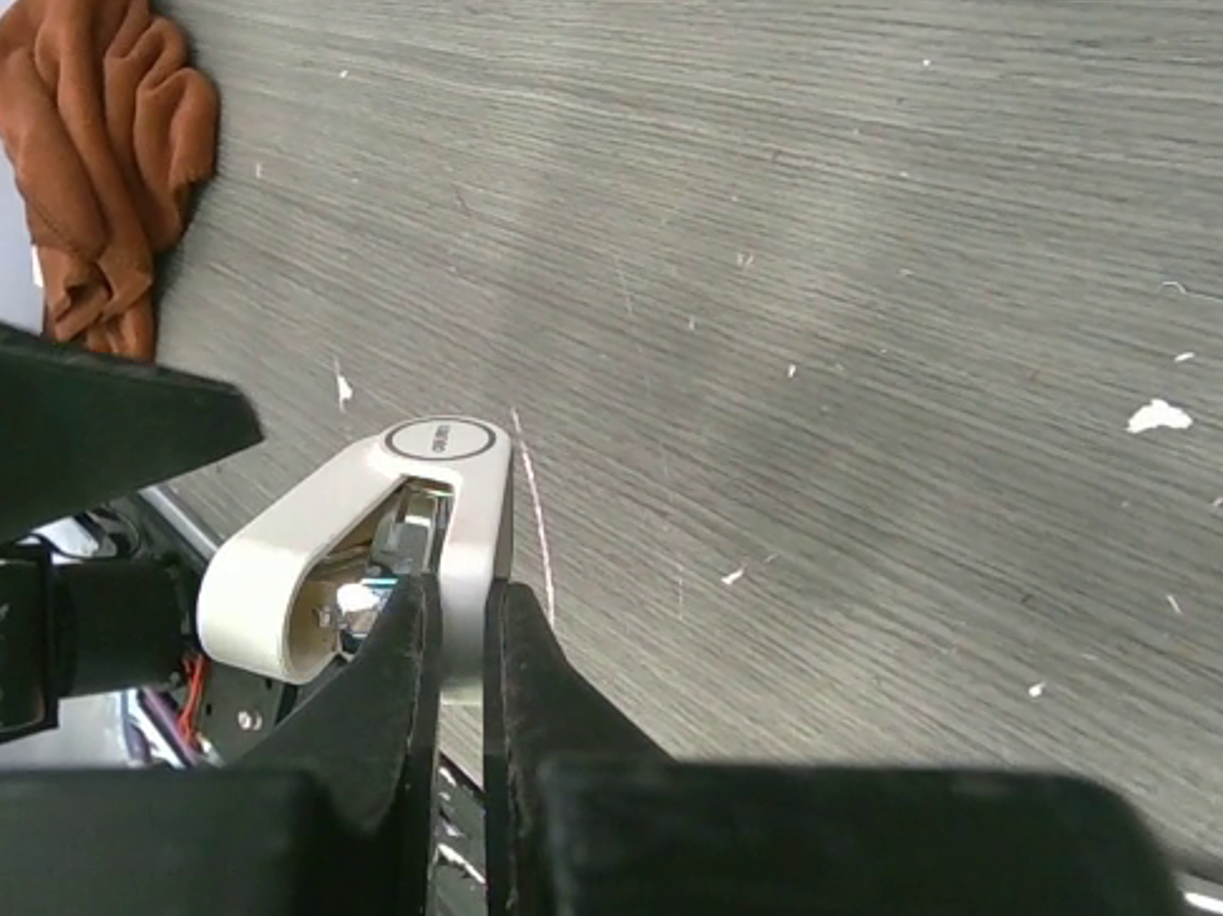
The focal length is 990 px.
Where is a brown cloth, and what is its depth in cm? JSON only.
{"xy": [104, 119], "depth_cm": 46.6}
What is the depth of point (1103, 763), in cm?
20.6
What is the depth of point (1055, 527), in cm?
21.2
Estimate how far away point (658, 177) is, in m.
0.287
